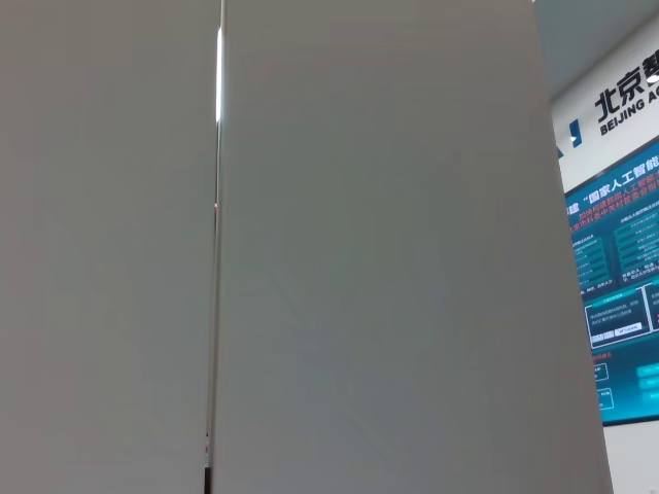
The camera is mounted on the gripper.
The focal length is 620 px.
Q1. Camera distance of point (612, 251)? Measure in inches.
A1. 189.5 in

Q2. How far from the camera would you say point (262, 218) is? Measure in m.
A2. 0.513 m

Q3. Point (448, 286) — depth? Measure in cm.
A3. 59.4 cm

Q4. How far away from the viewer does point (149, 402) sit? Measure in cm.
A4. 43.4 cm

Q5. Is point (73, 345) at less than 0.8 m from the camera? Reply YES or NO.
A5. YES

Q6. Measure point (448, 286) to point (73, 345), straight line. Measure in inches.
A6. 13.1 in

